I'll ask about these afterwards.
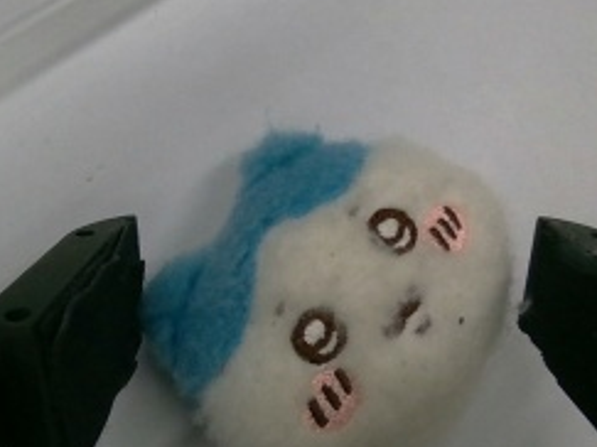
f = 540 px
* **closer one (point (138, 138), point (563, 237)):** Point (563, 237)
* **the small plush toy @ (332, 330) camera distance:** 3.2 in
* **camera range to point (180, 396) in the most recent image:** 4.2 in
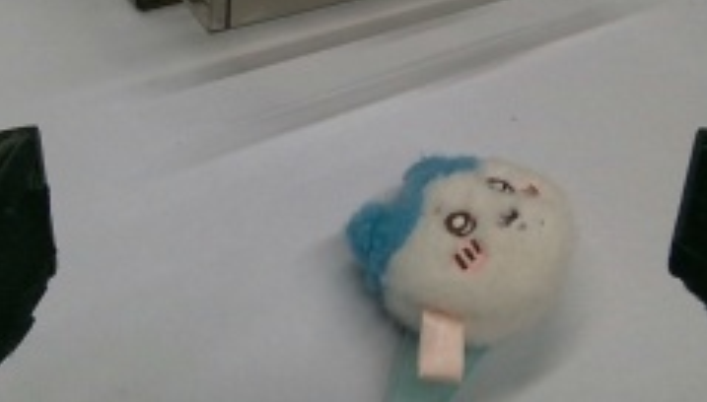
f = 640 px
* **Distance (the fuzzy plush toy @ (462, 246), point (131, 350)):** 3.6 in
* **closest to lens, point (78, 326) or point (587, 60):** Point (78, 326)
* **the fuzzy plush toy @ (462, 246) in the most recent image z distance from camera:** 6.8 in
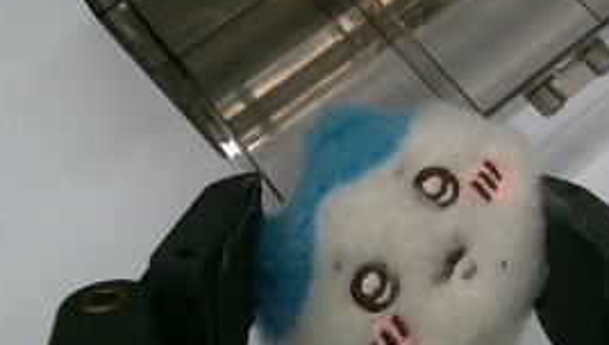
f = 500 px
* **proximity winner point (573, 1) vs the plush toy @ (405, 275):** The plush toy @ (405, 275)
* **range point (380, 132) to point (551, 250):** 1.4 in
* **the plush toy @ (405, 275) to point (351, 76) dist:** 6.9 in
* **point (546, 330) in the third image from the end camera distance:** 3.6 in
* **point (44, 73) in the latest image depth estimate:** 10.5 in
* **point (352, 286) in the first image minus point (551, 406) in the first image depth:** -1.2 in
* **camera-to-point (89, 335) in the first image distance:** 2.9 in
